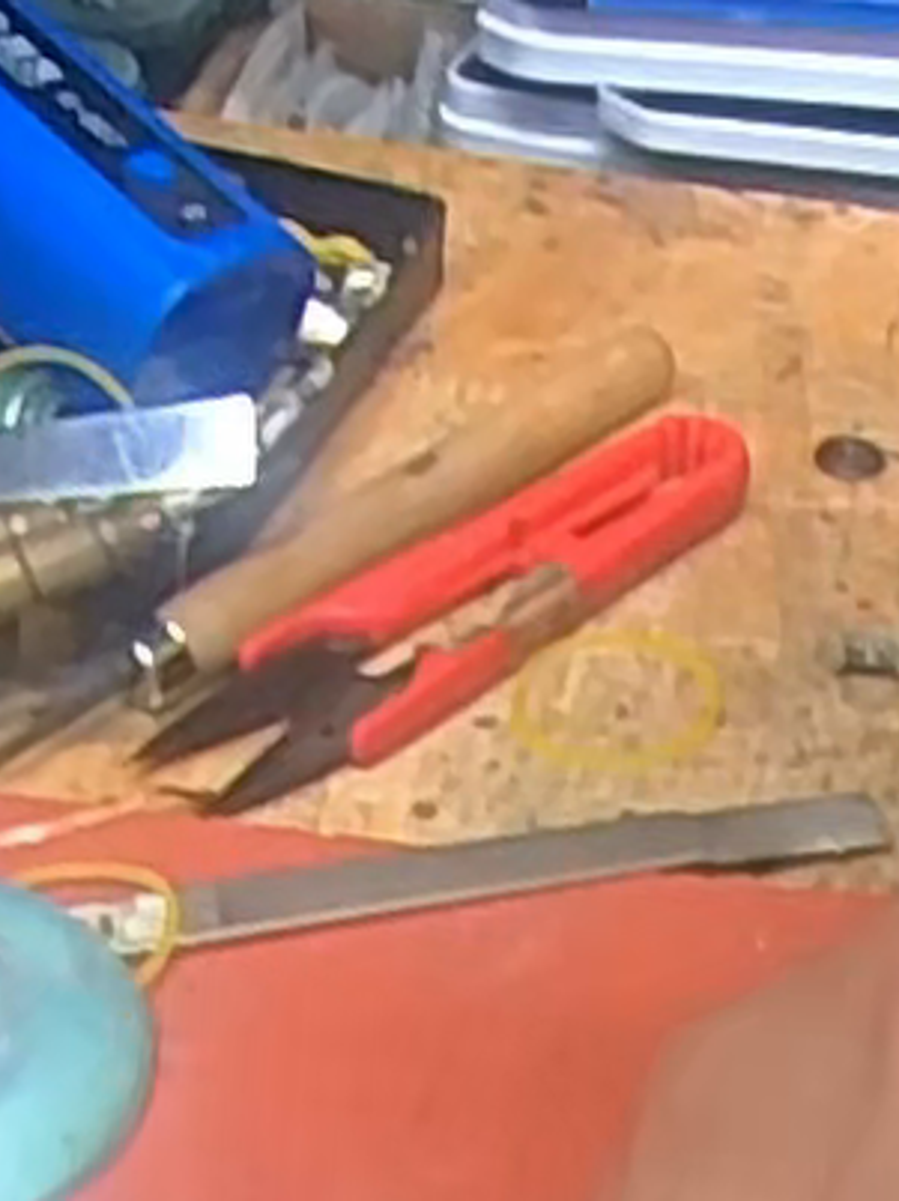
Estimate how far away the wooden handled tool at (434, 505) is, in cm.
31.5
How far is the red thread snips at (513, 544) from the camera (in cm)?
30.1
